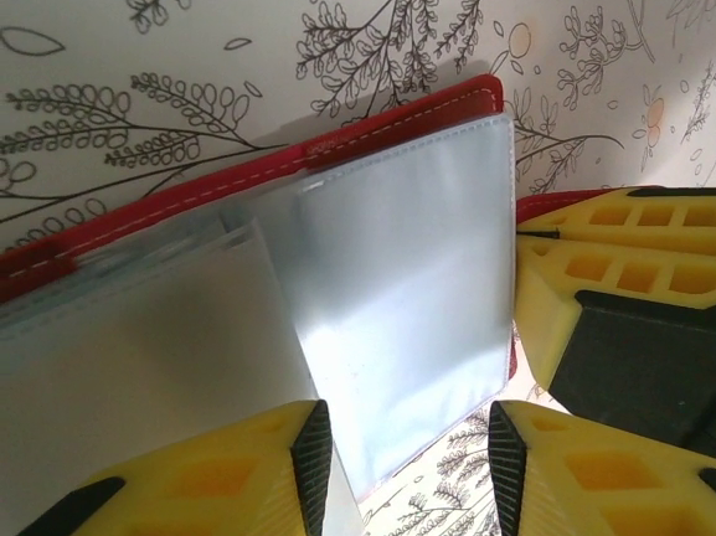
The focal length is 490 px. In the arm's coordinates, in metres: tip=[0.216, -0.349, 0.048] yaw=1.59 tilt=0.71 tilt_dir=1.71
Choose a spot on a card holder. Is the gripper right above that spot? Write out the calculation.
Card holder: pixel (410, 114)
Spot straight below the gripper: (343, 368)
Offset right in the image ≈ 0.027 m
Offset up in the image ≈ 0.053 m
Image right, in the arm's axes = (cos(yaw), sin(yaw)) = (cos(1.59), sin(1.59)) = (-0.019, 1.000)
Image up, in the arm's axes = (-sin(yaw), cos(yaw)) = (-1.000, -0.019)
Move = offset right × image right + offset up × image up = 0.027 × (-0.019, 1.000) + 0.053 × (-1.000, -0.019) = (-0.054, 0.026) m
New position = tip + move = (0.216, -0.349) + (-0.054, 0.026) = (0.162, -0.323) m
Distance to move = √((-0.054)² + 0.026²) = 0.060 m
Lined up (within 0.02 m)? 0.060 ≥ 0.02, so no
